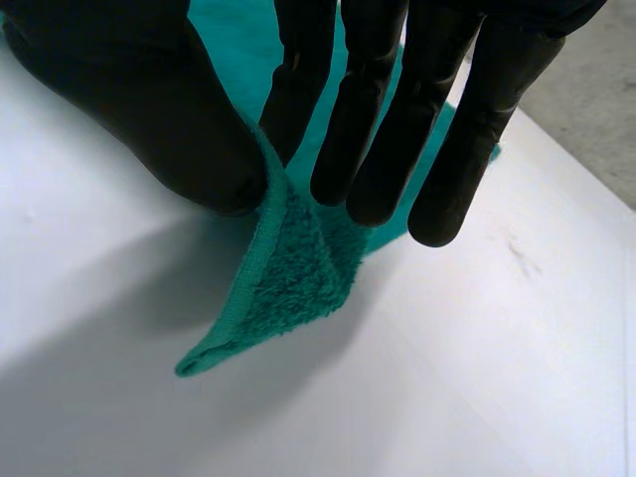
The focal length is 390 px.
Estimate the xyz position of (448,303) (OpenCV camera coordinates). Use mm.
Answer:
(79, 40, 230)

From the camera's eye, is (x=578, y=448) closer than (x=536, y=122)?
Yes

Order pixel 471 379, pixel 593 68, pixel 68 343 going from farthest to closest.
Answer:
pixel 593 68 > pixel 471 379 > pixel 68 343

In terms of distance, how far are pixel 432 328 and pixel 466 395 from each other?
36mm

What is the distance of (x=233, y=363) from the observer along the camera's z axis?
14.7cm

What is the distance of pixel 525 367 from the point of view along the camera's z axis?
23.0cm

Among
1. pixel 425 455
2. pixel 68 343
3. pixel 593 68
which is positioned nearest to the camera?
pixel 68 343

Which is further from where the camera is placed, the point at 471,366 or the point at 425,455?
the point at 471,366

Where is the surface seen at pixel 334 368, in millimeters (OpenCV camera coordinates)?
(8, 57, 167)

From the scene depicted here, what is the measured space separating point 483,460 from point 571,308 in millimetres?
176

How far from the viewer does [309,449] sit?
0.466 feet

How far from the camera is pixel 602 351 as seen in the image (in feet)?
0.93

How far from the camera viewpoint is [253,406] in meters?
0.14

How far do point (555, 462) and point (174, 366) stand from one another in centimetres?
19.7

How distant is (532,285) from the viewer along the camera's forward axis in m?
0.29

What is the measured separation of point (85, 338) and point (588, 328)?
0.33 metres

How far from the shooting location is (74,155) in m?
0.17

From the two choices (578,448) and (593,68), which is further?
(593,68)

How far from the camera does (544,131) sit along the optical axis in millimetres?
590

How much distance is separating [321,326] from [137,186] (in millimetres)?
103

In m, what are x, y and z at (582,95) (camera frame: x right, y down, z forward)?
(0.382, -0.198, 0.551)

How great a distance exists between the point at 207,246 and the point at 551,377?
218mm

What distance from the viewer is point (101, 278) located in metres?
0.14
